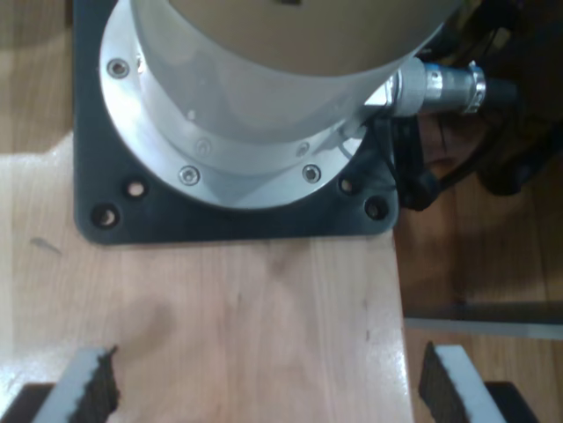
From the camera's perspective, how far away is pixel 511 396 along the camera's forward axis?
117 millimetres

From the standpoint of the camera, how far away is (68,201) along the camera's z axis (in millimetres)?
229

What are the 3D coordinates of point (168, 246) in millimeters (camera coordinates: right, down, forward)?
(-50, 13, 235)

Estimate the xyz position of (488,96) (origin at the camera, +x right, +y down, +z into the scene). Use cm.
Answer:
(9.1, -5.2, 23.8)

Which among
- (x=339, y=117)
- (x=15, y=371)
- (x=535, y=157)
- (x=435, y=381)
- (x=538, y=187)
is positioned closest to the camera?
(x=435, y=381)

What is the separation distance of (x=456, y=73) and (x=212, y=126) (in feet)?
0.411

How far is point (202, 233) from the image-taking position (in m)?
0.235

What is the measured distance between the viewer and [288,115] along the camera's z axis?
13.5 cm

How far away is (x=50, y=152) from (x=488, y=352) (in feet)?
3.426

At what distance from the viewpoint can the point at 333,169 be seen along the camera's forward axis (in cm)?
23.4

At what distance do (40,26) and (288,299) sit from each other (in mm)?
162

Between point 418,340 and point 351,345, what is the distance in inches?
33.55

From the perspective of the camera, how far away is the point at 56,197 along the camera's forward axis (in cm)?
22.8

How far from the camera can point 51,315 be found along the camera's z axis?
0.723 feet

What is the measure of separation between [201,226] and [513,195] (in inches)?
43.26

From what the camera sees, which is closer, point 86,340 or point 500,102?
point 86,340

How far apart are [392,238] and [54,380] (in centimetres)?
16.1

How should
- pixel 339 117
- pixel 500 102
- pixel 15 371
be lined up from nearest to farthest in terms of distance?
pixel 339 117 → pixel 15 371 → pixel 500 102

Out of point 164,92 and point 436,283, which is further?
point 436,283

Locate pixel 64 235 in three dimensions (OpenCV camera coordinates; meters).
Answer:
(-0.091, 0.008, 0.226)

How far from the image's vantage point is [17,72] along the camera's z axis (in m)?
0.231

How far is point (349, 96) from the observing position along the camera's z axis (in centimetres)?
12.6
